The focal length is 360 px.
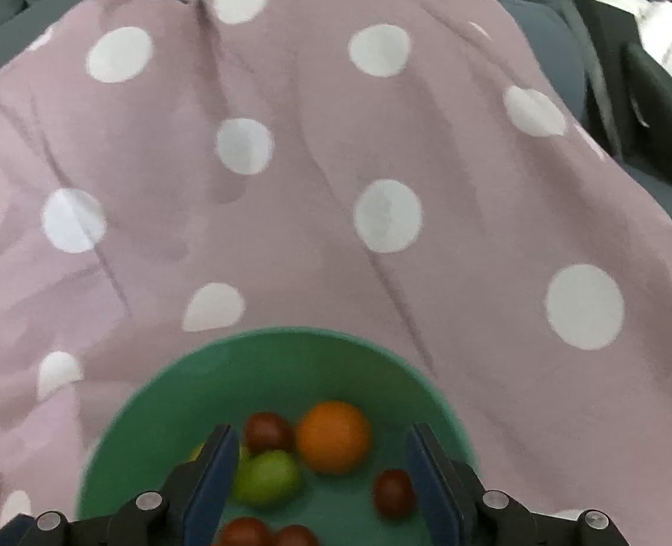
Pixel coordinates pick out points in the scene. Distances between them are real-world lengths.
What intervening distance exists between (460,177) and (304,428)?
0.25 metres

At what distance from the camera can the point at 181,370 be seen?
201 mm

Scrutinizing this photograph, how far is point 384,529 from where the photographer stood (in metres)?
0.17

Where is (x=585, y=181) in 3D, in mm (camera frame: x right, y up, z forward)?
(211, 88, 254)

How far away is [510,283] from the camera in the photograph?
27.7 centimetres

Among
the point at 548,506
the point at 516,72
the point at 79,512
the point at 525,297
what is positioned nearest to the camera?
the point at 79,512

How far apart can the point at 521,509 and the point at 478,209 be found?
27.3 centimetres

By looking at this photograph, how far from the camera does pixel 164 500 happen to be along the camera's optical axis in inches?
2.54

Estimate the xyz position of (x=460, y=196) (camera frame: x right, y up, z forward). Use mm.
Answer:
(110, 71, 309)

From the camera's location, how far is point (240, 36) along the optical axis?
33.8cm

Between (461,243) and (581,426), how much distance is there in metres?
0.18

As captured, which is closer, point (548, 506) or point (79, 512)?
point (79, 512)

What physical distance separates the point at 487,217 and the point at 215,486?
0.957 feet

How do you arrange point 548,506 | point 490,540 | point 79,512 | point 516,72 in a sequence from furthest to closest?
point 516,72
point 548,506
point 79,512
point 490,540

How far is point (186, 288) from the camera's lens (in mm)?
366

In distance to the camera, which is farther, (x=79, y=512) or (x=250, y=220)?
(x=250, y=220)

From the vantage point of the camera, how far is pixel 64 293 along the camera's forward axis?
0.30m

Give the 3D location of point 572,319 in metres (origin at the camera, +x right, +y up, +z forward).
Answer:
(0.187, -0.029, 0.243)

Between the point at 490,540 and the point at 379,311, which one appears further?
the point at 379,311

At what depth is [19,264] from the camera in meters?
0.27

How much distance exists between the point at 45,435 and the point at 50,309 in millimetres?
133

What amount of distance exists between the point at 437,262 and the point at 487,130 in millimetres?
138

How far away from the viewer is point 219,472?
85mm
